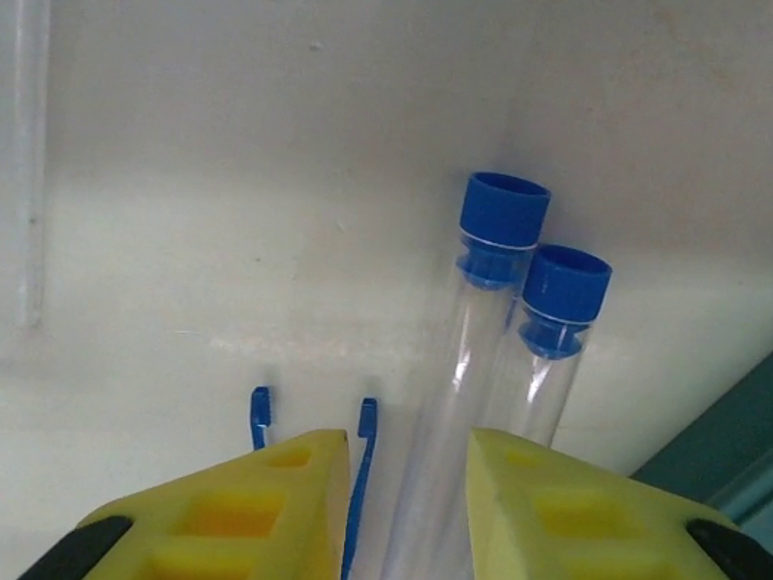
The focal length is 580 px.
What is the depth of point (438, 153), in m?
0.113
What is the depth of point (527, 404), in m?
0.129
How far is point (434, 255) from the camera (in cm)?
12.0
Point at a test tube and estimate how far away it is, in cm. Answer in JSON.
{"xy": [502, 207], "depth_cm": 10.5}
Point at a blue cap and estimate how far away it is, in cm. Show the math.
Pixel: (568, 280)
Endpoints: (528, 271), (603, 296)
Size in pixels = √((603 − 528)² + (296 − 271)²) = 79 px
Real size ≈ 1.5 cm
Depth = focal length × real size ÷ size in pixels = 580 × 1.5 ÷ 79 = 11.0 cm
